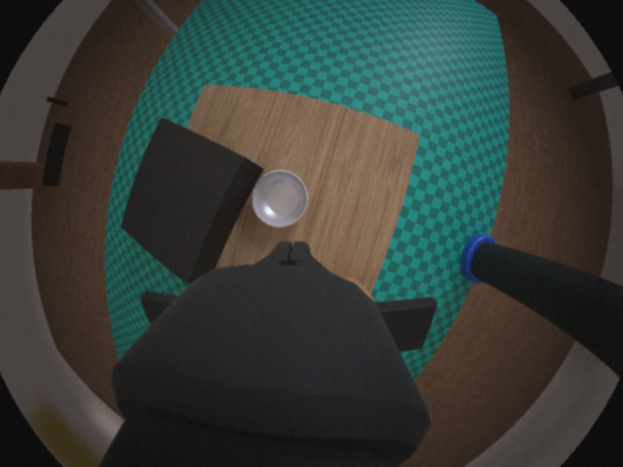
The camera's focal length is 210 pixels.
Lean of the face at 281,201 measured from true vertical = 90°
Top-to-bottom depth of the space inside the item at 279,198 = 0.024m
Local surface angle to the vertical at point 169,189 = 90°
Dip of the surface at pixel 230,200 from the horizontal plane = 90°
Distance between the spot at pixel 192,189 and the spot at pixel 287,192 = 0.138m
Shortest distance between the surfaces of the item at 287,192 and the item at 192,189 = 0.008m
